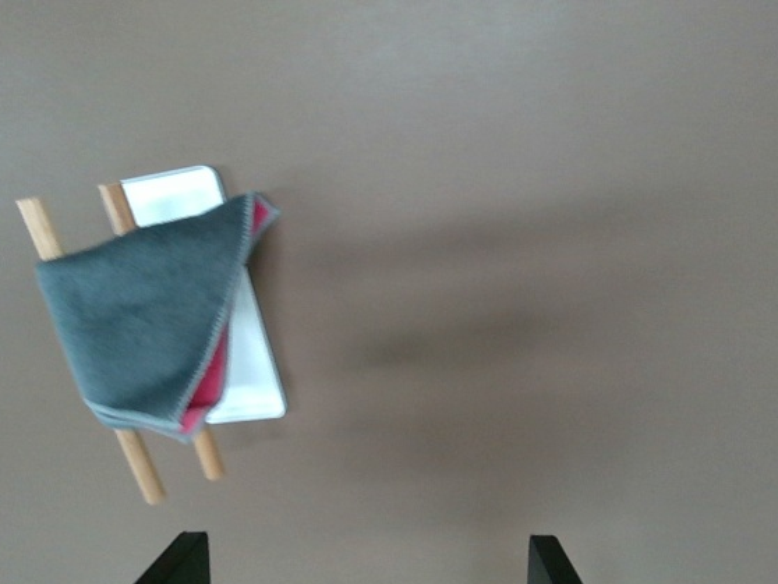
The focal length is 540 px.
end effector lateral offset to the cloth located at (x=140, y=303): left 177 mm
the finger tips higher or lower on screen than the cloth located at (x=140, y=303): lower
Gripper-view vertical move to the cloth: up
